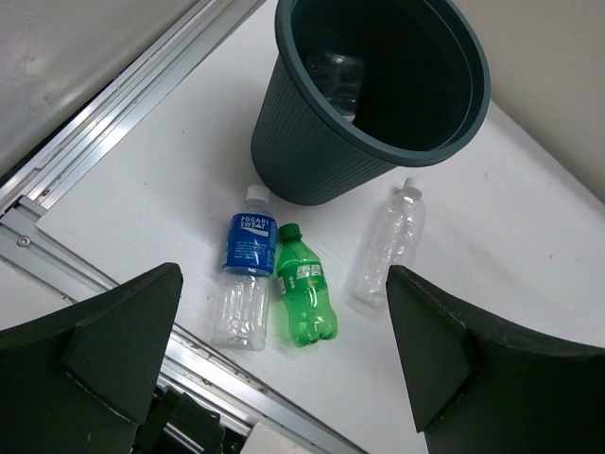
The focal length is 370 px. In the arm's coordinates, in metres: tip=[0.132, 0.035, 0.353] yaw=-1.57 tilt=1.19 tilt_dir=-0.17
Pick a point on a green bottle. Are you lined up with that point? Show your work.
Green bottle: pixel (305, 297)
Going straight down, the gripper lands at: (185, 314)
Gap right in the picture ~ 0.139 m
Gap up in the picture ~ 0.022 m
Picture right, in the arm's axes = (cos(yaw), sin(yaw)) = (cos(-1.57), sin(-1.57)) = (0.001, -1.000)
Picture up, in the arm's axes = (-sin(yaw), cos(yaw)) = (1.000, 0.001)
Move = gap right * picture right + gap up * picture up = 0.139 * (0.001, -1.000) + 0.022 * (1.000, 0.001) = (0.022, -0.139) m
Target = tip + move = (0.132, 0.035) + (0.022, -0.139) = (0.154, -0.104) m
Length of the move = sqrt(0.022**2 + (-0.139)**2) = 0.141 m
Lined up (within 0.02 m)? 0.141 >= 0.02, so no
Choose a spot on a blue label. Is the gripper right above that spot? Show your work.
Blue label: pixel (252, 232)
Going straight down, the gripper lands at: (185, 314)
Gap right in the picture ~ 0.066 m
Gap up in the picture ~ 0.097 m
Picture right, in the arm's axes = (cos(yaw), sin(yaw)) = (cos(-1.57), sin(-1.57)) = (0.001, -1.000)
Picture up, in the arm's axes = (-sin(yaw), cos(yaw)) = (1.000, 0.001)
Move = gap right * picture right + gap up * picture up = 0.066 * (0.001, -1.000) + 0.097 * (1.000, 0.001) = (0.097, -0.066) m
Target = tip + move = (0.132, 0.035) + (0.097, -0.066) = (0.229, -0.031) m
Length of the move = sqrt(0.097**2 + (-0.066)**2) = 0.117 m
Lined up (within 0.02 m)? 0.117 >= 0.02, so no
